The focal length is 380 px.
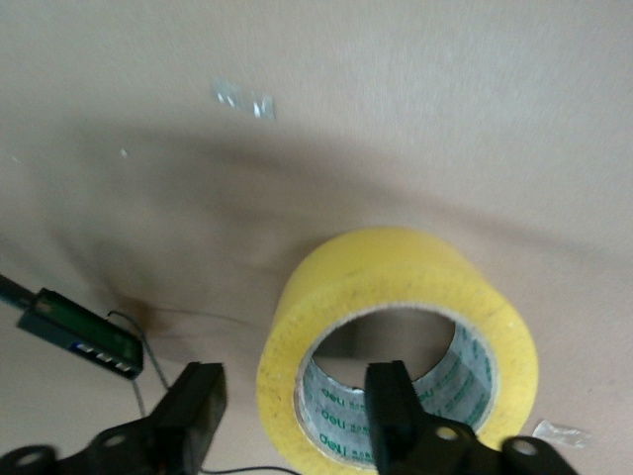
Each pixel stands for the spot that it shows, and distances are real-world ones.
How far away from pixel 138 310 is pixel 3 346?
83 mm

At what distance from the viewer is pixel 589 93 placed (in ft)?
0.530

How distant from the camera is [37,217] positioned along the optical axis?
0.611 feet

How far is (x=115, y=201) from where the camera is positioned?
0.599 ft

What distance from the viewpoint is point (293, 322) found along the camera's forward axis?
0.141m

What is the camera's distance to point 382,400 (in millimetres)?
125

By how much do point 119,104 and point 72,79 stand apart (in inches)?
0.85

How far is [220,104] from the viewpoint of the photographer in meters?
0.168

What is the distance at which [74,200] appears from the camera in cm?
18.3

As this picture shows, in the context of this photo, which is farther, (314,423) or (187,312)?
(187,312)

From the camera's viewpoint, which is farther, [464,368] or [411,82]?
[464,368]

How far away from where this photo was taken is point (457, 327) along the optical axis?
194 mm

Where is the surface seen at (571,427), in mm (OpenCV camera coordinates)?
(143, 105, 216)

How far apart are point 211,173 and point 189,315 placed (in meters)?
0.076

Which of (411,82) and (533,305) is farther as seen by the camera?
(533,305)

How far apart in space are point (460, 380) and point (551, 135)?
0.119 metres

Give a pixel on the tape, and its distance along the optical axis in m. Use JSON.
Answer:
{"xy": [396, 341], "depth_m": 0.201}

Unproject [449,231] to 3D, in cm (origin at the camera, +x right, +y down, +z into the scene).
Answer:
(6.2, -0.5, 18.2)
